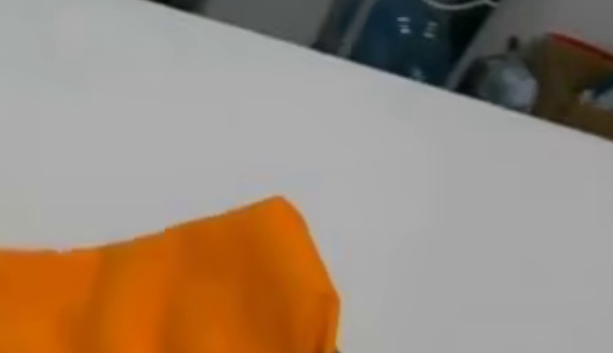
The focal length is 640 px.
distance camera to point (237,136):
17.8 in
camera depth of point (501,324):
16.7 in
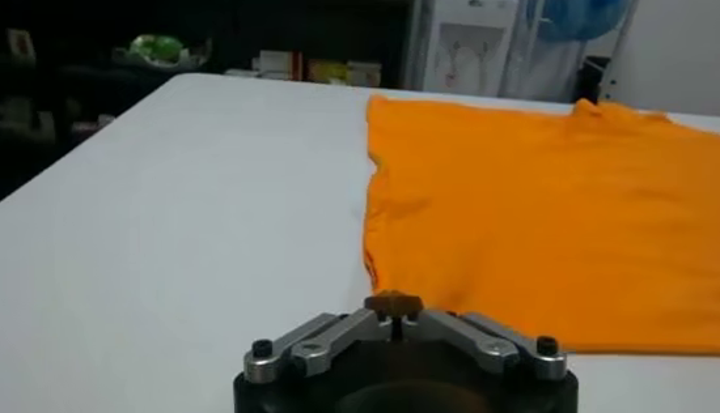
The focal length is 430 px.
distance camera to the orange fabric @ (577,201):
15.7 in
camera depth of point (609,26):
57.7 in
